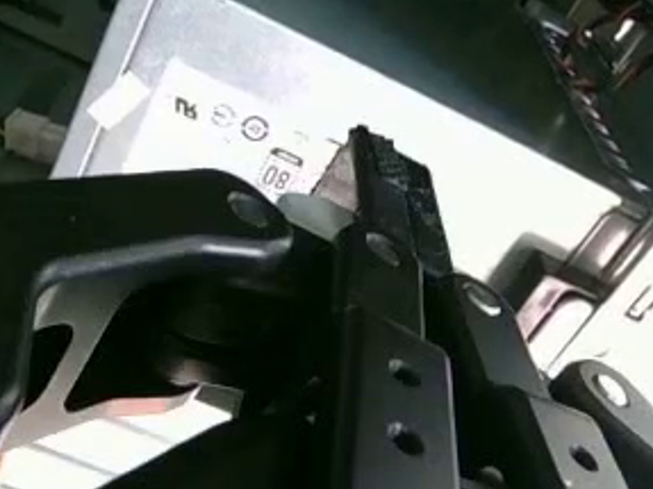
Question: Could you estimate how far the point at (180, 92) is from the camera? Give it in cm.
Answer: 21.5

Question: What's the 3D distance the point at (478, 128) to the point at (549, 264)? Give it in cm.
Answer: 4.2

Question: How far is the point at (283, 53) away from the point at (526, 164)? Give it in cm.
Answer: 6.5

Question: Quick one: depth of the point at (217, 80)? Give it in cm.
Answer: 21.3

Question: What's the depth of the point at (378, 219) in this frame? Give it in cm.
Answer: 13.5

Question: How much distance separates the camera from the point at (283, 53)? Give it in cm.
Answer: 20.9

